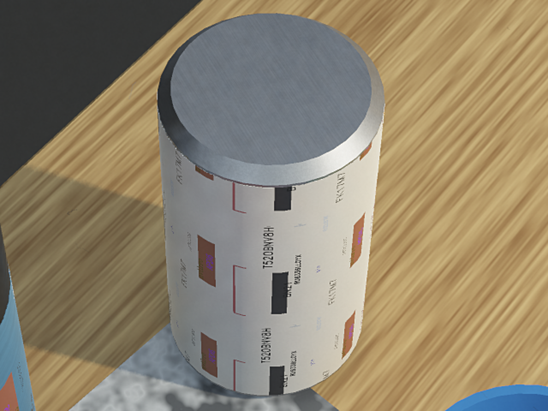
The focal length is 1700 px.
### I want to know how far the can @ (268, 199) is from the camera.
47.7 centimetres

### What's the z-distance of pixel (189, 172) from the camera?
48.2 centimetres

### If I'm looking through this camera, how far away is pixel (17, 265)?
59.9 centimetres

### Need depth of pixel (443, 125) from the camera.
64.1 centimetres

